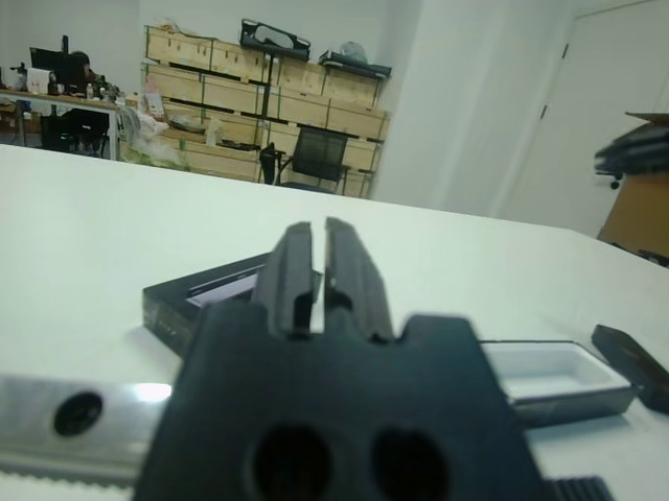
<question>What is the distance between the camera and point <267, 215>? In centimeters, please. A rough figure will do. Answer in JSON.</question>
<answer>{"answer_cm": 45}</answer>
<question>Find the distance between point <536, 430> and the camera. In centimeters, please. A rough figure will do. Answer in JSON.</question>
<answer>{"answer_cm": 17}</answer>
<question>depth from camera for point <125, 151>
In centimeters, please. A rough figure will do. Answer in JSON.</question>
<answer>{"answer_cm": 253}</answer>
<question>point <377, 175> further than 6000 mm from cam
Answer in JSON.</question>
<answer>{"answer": false}</answer>
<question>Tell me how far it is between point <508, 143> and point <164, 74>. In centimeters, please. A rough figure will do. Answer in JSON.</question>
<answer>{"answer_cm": 331}</answer>
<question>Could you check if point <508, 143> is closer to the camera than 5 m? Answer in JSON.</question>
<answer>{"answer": true}</answer>
